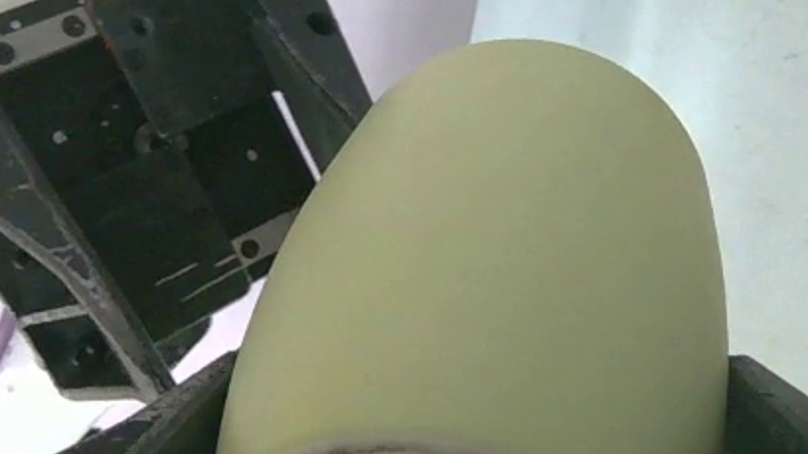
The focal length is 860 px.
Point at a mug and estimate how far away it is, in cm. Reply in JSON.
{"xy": [502, 287], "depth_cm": 10.5}
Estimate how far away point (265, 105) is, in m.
0.255
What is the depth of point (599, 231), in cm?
11.6
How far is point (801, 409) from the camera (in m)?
0.110
